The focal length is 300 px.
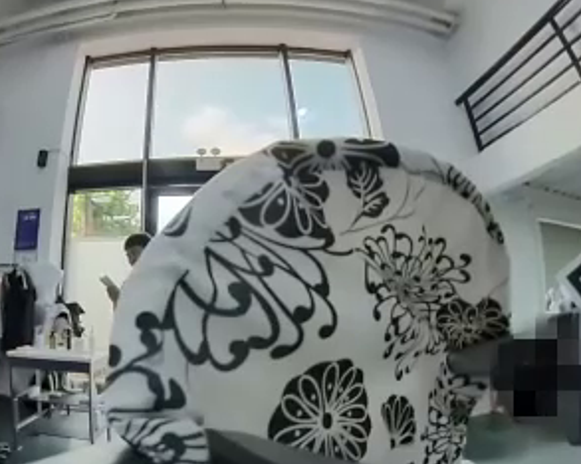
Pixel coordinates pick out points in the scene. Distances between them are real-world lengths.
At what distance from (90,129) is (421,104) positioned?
3.90 meters

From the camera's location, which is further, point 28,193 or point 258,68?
point 258,68

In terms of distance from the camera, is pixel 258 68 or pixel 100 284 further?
pixel 258 68

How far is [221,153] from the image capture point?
3129mm

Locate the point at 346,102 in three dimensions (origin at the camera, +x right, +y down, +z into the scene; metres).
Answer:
(0.722, -1.585, 3.761)

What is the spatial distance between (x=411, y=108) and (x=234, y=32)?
223.7cm

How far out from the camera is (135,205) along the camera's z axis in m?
2.83

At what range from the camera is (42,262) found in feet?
6.84

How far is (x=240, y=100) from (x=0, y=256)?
10.323ft

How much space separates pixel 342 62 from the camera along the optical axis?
3.94 m

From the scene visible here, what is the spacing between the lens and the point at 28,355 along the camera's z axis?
134.5 centimetres

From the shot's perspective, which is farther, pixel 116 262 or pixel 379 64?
pixel 379 64

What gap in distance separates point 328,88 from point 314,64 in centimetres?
39.9

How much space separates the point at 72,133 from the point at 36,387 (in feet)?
8.88

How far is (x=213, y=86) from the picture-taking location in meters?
3.41

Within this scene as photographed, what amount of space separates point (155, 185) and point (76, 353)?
190.1 centimetres

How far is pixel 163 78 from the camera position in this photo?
3302mm

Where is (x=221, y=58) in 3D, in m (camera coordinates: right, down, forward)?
(-0.749, -2.216, 3.559)

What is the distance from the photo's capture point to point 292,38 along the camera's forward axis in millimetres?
3667

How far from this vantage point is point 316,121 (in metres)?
3.56

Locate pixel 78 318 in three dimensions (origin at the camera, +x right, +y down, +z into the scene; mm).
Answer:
(-1853, 739, 2116)
